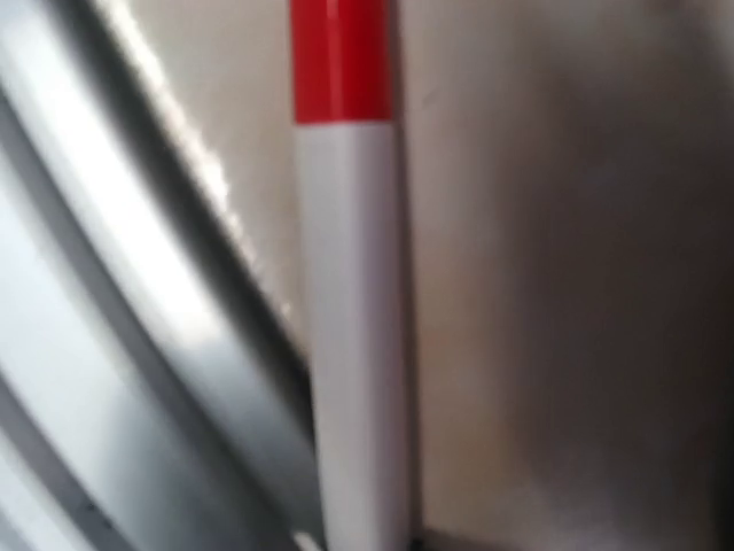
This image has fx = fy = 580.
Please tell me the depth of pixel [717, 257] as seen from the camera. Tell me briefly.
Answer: 8.1 centimeters.
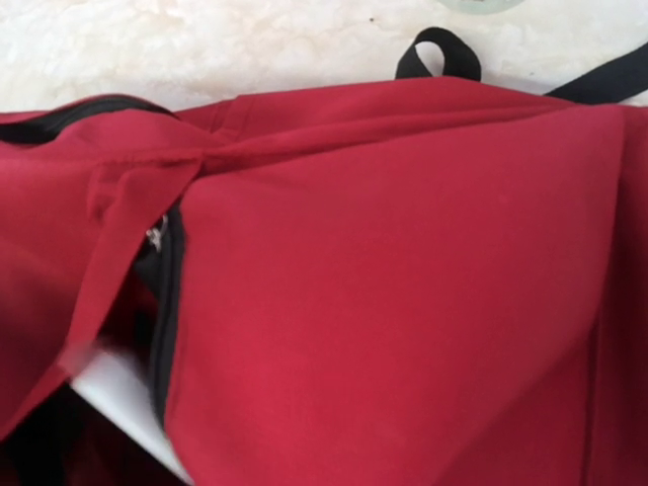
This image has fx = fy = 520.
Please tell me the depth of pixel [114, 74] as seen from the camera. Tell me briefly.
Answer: 37.0 centimeters.
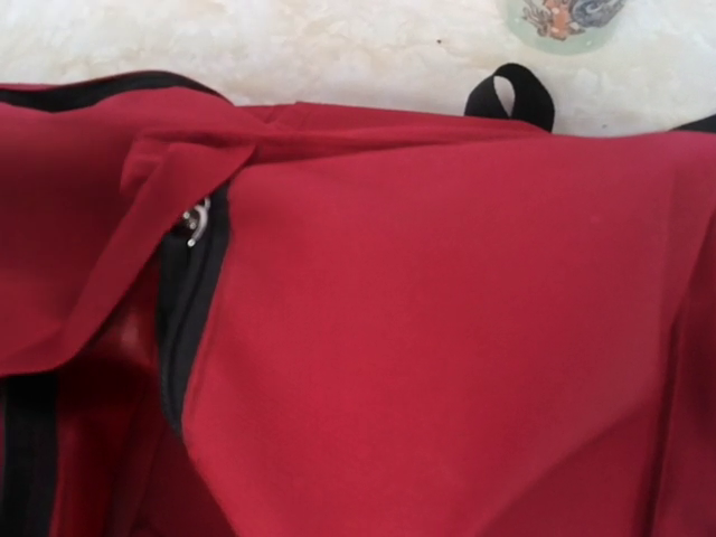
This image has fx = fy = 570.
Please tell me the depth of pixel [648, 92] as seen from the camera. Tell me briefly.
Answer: 30.4 centimeters.
